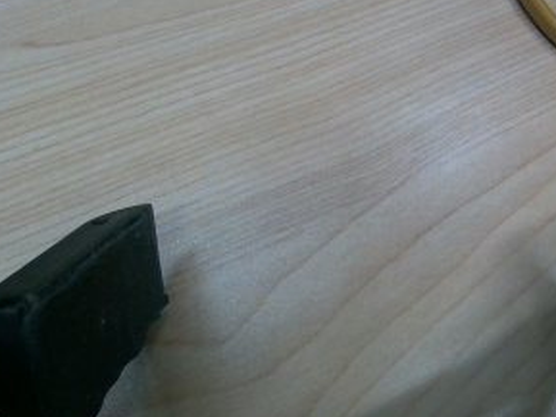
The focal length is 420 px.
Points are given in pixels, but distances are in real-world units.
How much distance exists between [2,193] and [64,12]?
7.1 cm

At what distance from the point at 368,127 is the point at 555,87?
61 millimetres

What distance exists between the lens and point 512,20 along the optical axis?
0.13 meters

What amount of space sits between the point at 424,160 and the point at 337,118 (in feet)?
0.09

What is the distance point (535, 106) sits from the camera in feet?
0.39

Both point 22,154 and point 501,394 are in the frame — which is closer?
point 501,394

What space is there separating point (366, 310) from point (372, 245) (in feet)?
0.06

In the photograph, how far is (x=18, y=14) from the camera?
0.15 metres

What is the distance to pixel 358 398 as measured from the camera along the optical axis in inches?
3.67

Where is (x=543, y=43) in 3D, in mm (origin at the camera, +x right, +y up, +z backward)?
(88, 55, -129)

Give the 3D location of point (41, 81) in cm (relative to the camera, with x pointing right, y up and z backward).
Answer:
(-7.4, 4.0, -14.1)

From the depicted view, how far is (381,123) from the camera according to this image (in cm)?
12.2

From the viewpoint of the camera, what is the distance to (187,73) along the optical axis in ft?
0.45

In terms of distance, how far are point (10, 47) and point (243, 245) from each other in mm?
108

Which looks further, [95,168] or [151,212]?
[95,168]

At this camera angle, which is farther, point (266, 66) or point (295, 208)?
point (266, 66)

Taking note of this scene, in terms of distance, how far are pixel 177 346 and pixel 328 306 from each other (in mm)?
37

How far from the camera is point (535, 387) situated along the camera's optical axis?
0.293 feet

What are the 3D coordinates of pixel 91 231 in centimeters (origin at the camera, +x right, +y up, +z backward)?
(-3.2, -0.4, -7.5)

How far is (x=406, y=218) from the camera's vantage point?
10.9cm

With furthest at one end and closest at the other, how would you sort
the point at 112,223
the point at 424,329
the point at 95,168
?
the point at 95,168
the point at 424,329
the point at 112,223

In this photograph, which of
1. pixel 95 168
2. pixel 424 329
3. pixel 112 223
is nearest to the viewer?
pixel 112 223

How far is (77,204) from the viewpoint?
4.77 inches
